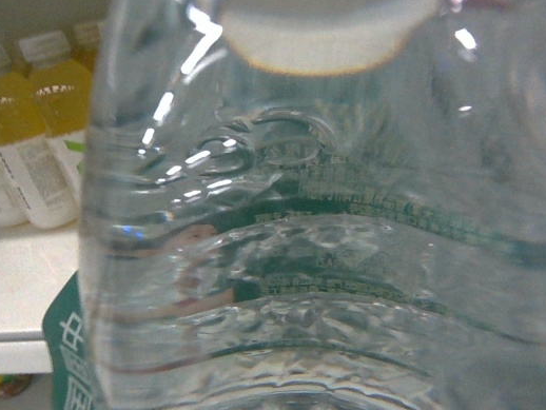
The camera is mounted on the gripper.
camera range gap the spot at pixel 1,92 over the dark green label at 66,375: 270 mm
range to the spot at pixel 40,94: 369 mm
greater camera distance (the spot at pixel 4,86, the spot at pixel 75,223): The spot at pixel 75,223
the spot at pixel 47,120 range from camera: 377 mm
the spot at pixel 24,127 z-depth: 388 mm
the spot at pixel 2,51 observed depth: 377 mm
